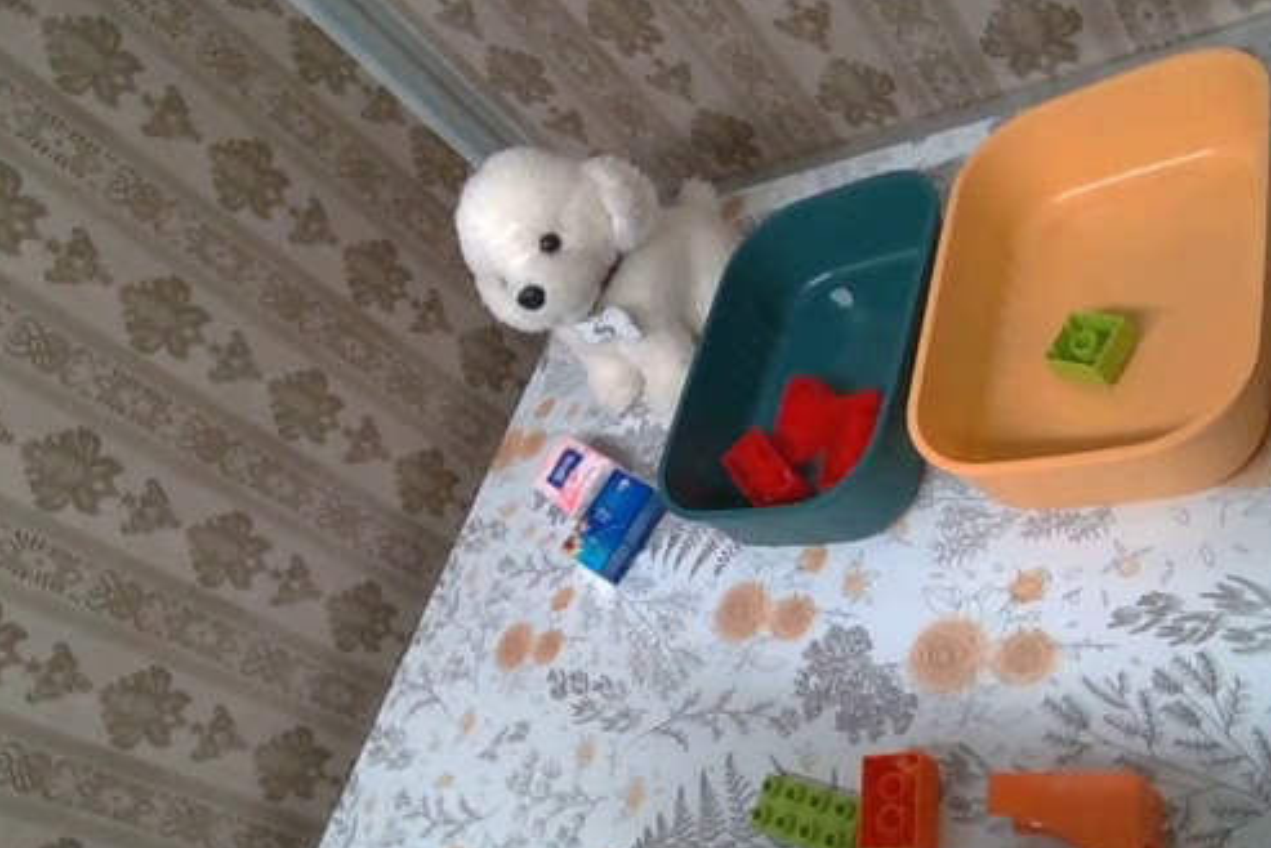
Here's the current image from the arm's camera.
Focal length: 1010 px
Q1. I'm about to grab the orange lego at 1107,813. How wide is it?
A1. about 0.028 meters

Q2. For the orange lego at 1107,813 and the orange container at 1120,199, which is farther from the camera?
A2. the orange container

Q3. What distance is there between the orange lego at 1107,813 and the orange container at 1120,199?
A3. about 0.361 meters

